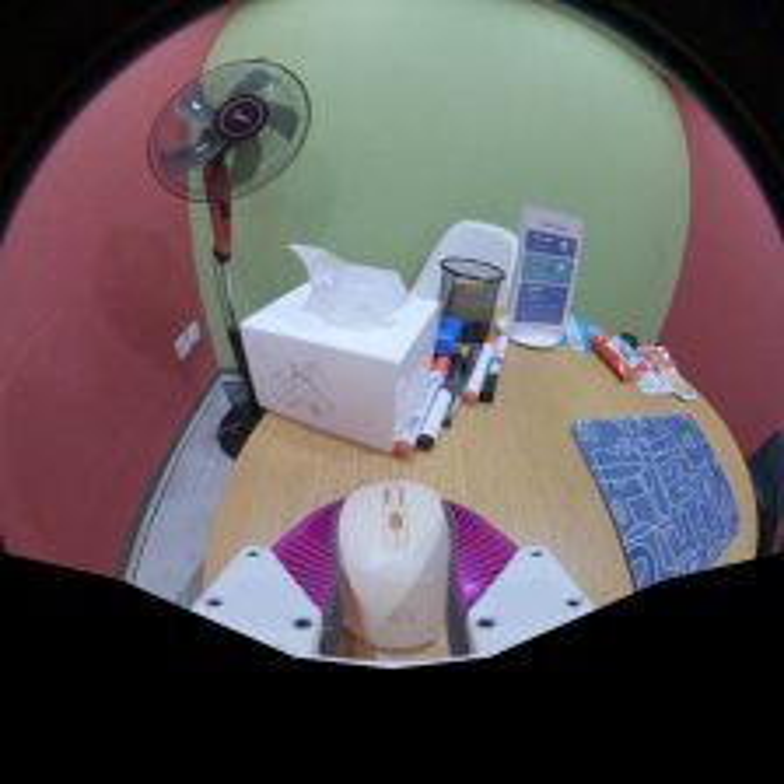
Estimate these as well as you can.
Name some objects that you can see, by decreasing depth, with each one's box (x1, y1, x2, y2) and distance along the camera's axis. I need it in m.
white chair: [410, 220, 518, 308], 0.798 m
red snack packet: [588, 332, 651, 382], 0.367 m
black mesh pen holder: [441, 256, 504, 343], 0.357 m
marker pen: [480, 336, 508, 402], 0.309 m
marker pen: [462, 332, 497, 406], 0.309 m
marker pen: [416, 354, 458, 452], 0.262 m
marker pen: [392, 357, 452, 458], 0.253 m
white tissue box: [242, 284, 438, 452], 0.231 m

